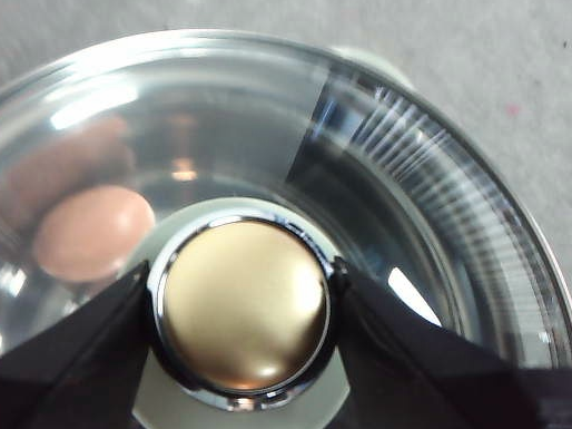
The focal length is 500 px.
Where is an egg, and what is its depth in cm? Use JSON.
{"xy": [89, 233], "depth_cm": 24.1}
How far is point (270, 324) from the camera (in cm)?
10.4
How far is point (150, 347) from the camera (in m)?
0.114
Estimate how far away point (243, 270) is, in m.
0.108
